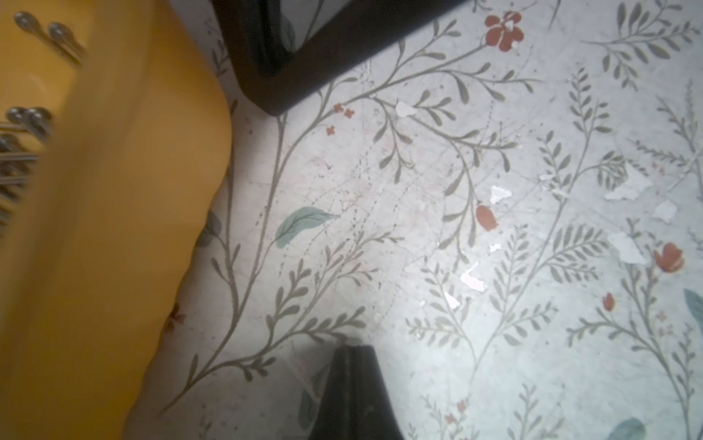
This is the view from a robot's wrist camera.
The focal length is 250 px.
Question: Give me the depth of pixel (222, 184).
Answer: 10.0 centimeters

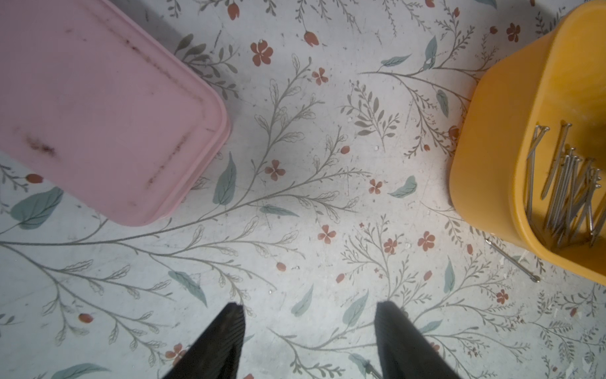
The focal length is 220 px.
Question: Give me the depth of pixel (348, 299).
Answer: 18.3 centimeters

